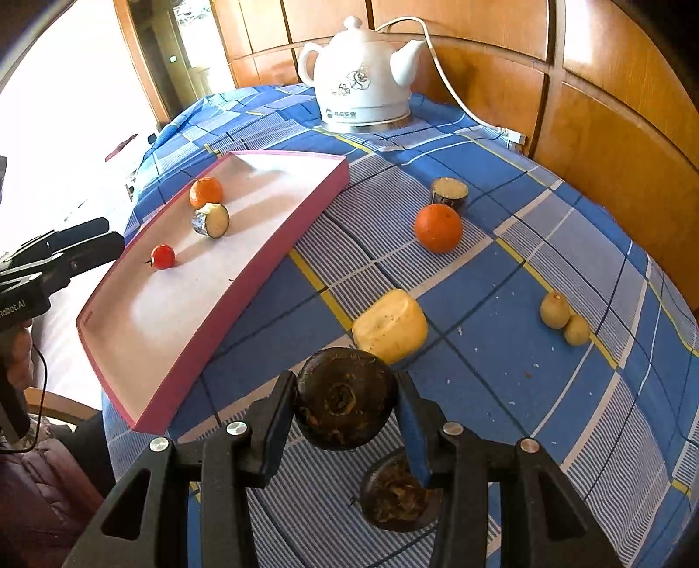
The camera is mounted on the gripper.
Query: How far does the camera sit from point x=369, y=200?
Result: Roughly 24.3 centimetres from the viewpoint.
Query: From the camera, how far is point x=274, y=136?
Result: 37.4 centimetres.
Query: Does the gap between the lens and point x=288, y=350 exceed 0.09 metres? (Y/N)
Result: Y
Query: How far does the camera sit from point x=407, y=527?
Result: Depth: 9.6 centimetres.
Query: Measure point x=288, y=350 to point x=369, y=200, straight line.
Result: It's about 16.0 centimetres.
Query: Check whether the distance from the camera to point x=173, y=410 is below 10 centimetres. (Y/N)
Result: N
